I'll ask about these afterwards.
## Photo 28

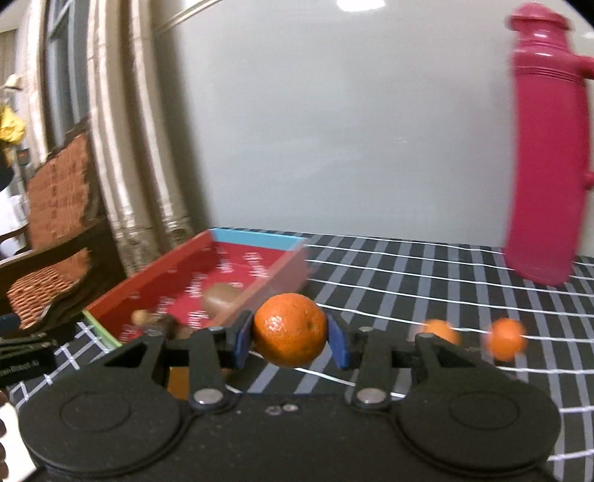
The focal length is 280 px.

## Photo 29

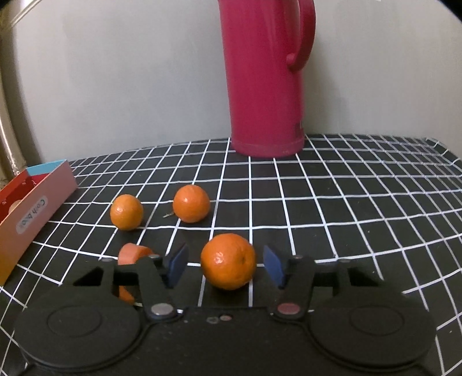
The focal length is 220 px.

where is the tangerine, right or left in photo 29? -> left
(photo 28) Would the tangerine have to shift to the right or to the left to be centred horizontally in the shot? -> left
